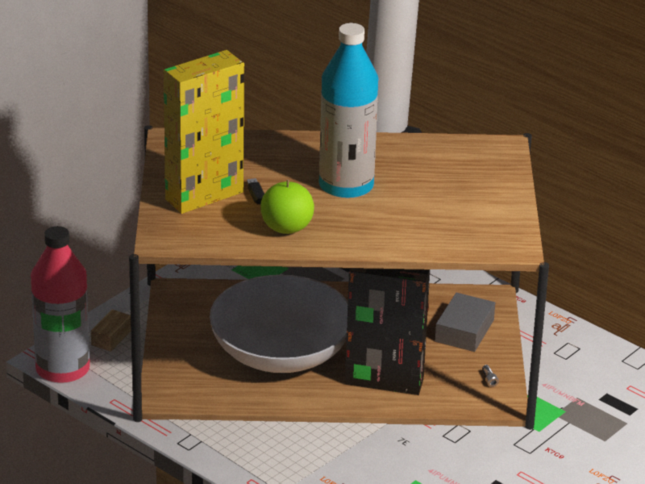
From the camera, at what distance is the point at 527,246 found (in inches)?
115.58

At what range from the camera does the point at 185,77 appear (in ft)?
9.46

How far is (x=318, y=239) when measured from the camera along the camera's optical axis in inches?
115.66

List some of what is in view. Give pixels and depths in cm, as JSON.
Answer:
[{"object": "bottle", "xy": [348, 118], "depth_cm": 295.0}, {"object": "block", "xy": [465, 322], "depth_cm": 315.5}]

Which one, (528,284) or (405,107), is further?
(528,284)

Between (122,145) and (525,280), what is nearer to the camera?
(122,145)

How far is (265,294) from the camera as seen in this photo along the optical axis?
3192mm

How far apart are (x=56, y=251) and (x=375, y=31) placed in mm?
509

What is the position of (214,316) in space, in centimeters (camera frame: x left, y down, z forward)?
(13.8, 9.6, 313.0)

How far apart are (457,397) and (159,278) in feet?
1.51

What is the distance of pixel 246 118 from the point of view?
5.39m

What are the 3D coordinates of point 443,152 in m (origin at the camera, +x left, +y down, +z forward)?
(-0.154, -0.113, 3.106)

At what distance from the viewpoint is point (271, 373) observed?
3.10m

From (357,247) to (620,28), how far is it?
2.97 m

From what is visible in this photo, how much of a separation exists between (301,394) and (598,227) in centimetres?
209.6

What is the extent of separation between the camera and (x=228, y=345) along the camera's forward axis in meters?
3.06

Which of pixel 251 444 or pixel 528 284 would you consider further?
pixel 528 284

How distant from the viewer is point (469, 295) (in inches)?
128.18
